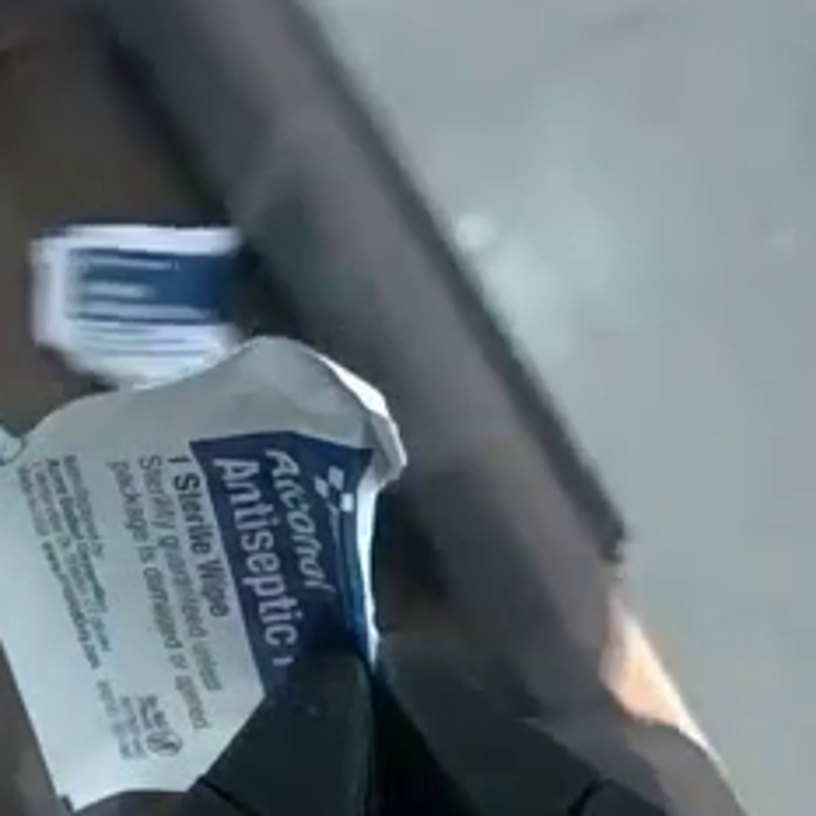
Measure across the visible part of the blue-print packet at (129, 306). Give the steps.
True size ≈ 5.2 cm
Edge pixels: (33, 306), (250, 306)
Apparent size = 250 - 33 = 217 px
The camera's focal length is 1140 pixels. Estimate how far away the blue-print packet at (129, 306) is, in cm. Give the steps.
Depth = focal length × true size / apparent size = 1140 × 5.2 / 217 = 27.3 cm
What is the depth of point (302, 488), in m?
0.106
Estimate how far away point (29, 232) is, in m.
0.271
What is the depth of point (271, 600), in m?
0.111
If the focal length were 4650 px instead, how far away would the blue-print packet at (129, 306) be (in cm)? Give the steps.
Depth = focal length × true size / apparent size = 4650 × 5.2 / 217 = 111.4 cm
